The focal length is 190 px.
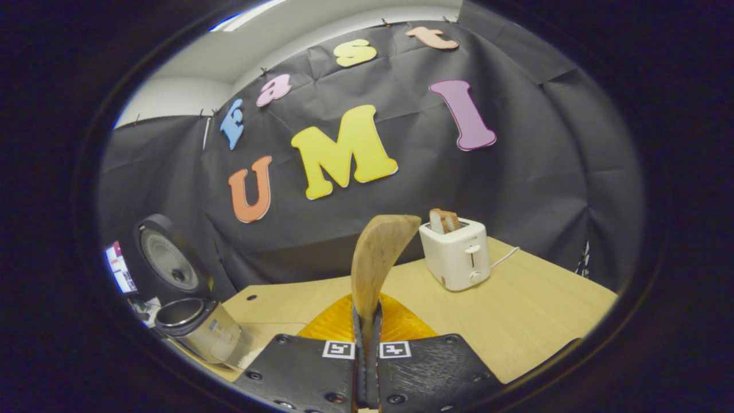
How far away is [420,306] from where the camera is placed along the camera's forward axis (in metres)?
0.405

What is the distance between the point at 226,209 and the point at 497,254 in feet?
3.970

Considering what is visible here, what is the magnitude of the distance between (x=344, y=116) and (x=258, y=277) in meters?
0.924

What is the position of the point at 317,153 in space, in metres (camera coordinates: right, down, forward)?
(-0.172, -0.289, 0.627)

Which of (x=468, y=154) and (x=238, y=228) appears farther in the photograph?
(x=238, y=228)

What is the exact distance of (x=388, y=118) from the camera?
54.4 cm

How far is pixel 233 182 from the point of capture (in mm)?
768

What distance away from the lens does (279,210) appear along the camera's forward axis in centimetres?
70.5

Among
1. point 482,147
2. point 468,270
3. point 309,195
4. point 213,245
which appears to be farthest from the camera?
point 213,245

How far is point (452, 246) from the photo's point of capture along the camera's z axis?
376 millimetres

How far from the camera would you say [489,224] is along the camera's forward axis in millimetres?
569

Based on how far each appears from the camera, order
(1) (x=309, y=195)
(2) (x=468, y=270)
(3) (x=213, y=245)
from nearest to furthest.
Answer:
1. (2) (x=468, y=270)
2. (1) (x=309, y=195)
3. (3) (x=213, y=245)

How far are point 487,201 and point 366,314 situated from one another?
625mm

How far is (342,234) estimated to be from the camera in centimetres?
65.0

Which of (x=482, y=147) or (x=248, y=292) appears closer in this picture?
(x=482, y=147)

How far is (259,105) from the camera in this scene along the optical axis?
0.677 m

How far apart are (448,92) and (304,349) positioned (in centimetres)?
77.7

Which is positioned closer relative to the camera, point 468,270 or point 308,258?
point 468,270

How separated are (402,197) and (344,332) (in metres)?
0.541

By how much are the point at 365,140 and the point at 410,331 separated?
624 millimetres

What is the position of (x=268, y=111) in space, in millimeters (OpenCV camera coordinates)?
(-466, -612, 665)

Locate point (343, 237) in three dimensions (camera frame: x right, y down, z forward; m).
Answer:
(-0.075, 0.055, 0.652)

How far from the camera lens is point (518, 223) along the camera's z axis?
0.525m
